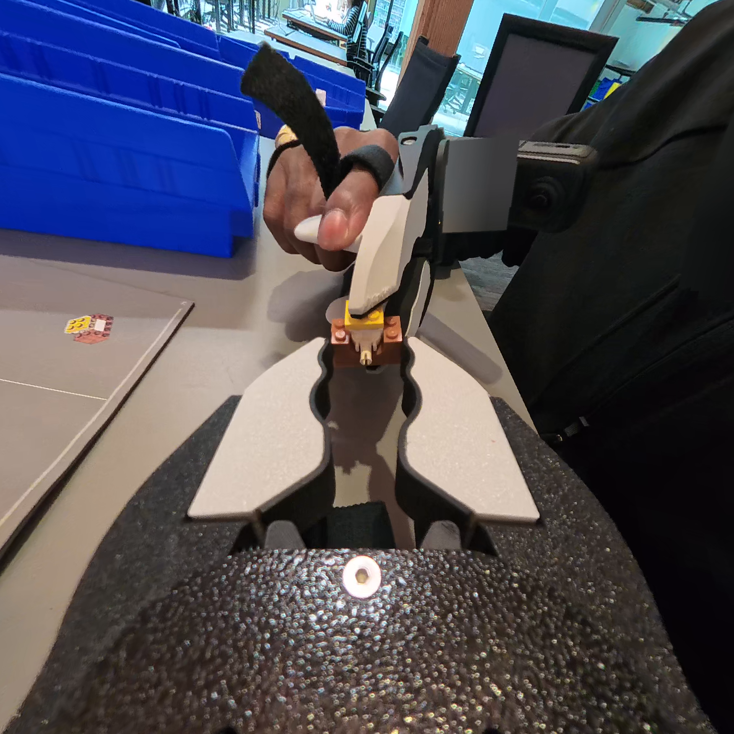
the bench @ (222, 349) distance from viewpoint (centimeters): 21.4
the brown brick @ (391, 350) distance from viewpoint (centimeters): 13.7
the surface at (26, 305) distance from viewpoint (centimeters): 19.3
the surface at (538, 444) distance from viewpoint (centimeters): 7.7
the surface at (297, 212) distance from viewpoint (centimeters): 17.7
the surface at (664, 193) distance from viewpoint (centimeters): 20.6
